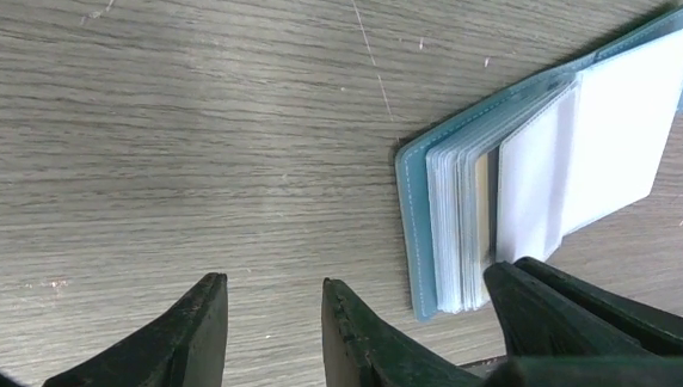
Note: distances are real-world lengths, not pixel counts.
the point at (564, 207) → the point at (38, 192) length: 22.6 cm
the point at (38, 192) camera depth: 13.8 cm
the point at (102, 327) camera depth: 17.0 cm
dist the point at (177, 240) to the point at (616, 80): 19.7 cm
